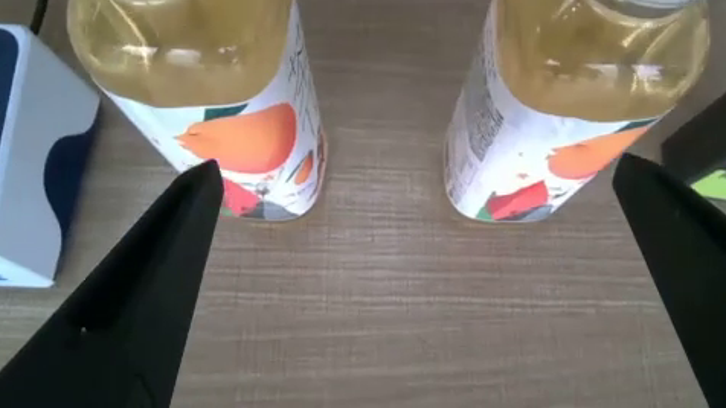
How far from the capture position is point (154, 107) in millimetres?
155

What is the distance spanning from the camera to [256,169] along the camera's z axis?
20.1cm

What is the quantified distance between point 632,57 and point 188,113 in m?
0.132

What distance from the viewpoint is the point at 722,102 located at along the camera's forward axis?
0.792 ft

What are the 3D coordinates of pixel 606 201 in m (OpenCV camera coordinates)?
(0.138, -0.001, 0.276)

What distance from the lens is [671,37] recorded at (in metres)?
0.132

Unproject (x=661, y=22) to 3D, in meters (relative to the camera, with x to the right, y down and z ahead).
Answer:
(0.080, -0.049, 0.130)

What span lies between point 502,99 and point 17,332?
254 millimetres

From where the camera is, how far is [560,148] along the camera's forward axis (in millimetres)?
170

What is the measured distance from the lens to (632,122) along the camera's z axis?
5.89 inches

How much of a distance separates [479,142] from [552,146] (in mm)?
37

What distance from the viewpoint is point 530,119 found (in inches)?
6.34

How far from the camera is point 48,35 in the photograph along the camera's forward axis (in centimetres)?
30.6

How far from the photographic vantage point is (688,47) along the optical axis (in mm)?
135

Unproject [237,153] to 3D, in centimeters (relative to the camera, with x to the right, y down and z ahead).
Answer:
(-4.6, -1.9, 18.4)
